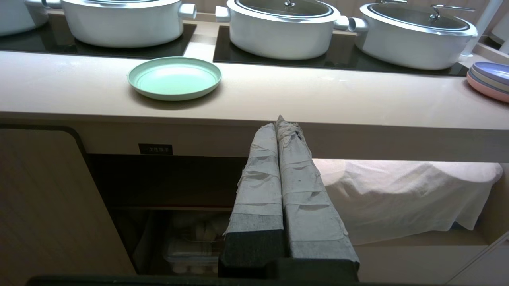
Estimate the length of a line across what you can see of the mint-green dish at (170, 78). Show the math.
Physical size ≈ 19.6 cm
Endpoints: (127, 78), (221, 78)
Apparent size = 221 − 127 = 94 px
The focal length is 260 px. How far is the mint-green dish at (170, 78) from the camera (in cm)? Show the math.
Depth = focal length × physical size ÷ apparent size = 260 × 19.6 ÷ 94 = 54.2 cm
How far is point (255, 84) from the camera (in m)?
0.61
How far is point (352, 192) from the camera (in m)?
0.77
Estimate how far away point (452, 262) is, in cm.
102.4
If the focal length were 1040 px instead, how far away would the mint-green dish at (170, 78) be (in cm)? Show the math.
Depth = focal length × physical size ÷ apparent size = 1040 × 19.6 ÷ 94 = 216.9 cm
